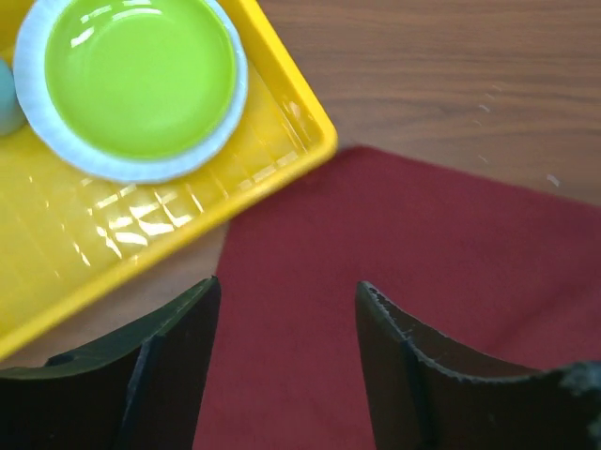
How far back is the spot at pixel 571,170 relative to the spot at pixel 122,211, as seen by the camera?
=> roughly 2.7 inches
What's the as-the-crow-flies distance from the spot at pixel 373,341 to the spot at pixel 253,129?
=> roughly 11.0 inches
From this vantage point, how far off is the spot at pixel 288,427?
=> roughly 13.9 inches
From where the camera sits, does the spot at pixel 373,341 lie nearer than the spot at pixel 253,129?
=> yes
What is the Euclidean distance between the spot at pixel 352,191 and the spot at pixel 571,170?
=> roughly 9.9 inches
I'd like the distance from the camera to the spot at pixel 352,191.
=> roughly 14.3 inches
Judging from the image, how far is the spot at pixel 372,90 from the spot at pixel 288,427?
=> roughly 13.6 inches
